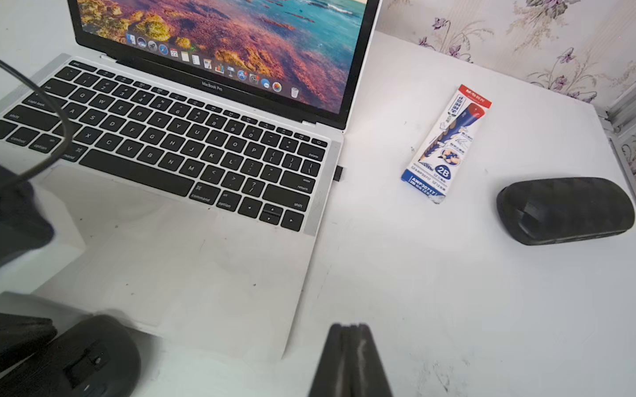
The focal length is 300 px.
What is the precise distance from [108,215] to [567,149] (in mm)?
517

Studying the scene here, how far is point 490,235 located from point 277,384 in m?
0.23

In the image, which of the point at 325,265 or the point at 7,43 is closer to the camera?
the point at 325,265

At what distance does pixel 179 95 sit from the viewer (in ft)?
1.02

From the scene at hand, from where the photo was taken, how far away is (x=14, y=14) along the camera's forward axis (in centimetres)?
34.6

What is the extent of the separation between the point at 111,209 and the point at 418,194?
271 mm

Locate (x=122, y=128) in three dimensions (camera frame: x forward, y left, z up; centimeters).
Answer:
(28.5, 17.8, 6.2)

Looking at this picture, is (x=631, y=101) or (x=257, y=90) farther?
(x=631, y=101)

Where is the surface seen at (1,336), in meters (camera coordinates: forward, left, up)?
(0.175, 0.162, -0.065)

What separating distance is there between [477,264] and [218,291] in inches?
8.92

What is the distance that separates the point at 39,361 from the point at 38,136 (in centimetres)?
17.7

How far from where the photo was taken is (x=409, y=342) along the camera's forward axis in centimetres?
23.6

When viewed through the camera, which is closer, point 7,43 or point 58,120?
point 58,120

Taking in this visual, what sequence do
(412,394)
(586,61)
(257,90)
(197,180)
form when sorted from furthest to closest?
(586,61), (257,90), (197,180), (412,394)

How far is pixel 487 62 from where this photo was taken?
462 millimetres

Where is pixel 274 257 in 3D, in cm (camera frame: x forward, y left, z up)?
(24.6, 3.3, -4.3)

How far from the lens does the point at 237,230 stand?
253 mm

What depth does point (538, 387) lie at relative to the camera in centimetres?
23.2

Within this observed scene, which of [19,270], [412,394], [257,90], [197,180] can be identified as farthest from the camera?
[257,90]

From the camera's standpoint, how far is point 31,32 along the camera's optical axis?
0.34 metres

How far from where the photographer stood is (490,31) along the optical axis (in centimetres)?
42.6

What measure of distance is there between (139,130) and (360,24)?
223 mm

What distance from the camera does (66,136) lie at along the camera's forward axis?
244mm
